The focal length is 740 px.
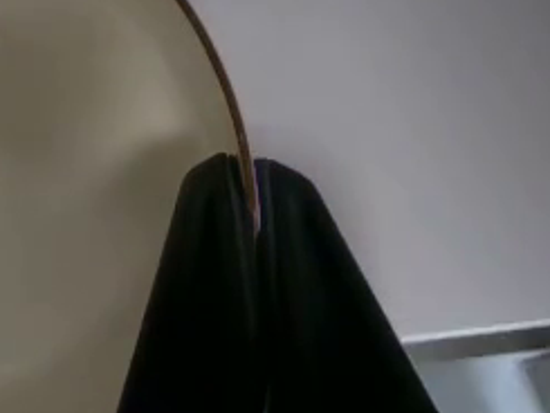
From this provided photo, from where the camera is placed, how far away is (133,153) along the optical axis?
0.140 metres

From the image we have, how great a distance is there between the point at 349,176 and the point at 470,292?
1.58 inches

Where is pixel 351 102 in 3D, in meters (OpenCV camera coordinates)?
(0.019, -0.027, 0.195)

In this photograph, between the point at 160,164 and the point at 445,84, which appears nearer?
the point at 160,164

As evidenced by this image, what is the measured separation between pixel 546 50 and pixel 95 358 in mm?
136

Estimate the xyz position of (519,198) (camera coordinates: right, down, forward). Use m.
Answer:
(0.058, -0.002, 0.186)

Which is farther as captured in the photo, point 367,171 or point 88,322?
point 367,171

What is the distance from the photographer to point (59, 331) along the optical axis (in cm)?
14.4

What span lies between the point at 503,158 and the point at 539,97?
1.9cm

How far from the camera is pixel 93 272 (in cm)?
14.3

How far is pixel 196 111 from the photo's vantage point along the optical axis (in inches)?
5.25

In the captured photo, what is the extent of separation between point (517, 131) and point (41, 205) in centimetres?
11.7

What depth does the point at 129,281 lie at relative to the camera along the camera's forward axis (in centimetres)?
14.2

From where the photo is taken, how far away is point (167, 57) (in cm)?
13.4

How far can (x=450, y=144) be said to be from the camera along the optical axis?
7.49 inches

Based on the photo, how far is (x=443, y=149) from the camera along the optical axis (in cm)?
19.0

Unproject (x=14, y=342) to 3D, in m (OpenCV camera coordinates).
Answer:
(-0.053, 0.028, 0.144)

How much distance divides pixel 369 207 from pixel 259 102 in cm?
4.0

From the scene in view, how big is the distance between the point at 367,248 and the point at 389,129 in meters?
0.032

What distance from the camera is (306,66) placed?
198 millimetres
